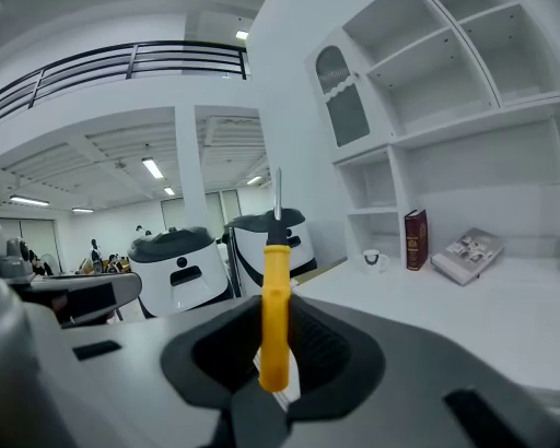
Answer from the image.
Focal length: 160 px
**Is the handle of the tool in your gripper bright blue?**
No, it's yellow-orange.

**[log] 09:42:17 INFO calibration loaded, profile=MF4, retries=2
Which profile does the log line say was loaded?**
MF4

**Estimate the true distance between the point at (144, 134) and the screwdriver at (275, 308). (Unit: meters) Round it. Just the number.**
3.27

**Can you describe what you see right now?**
My gripper is in front of a screwdriver, with a white shelving unit holding a mug and two books on the right, and black-and-white machines and an upper-level railing in the background.

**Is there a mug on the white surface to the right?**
Yes, a white one.

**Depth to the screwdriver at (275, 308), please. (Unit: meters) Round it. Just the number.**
0.10

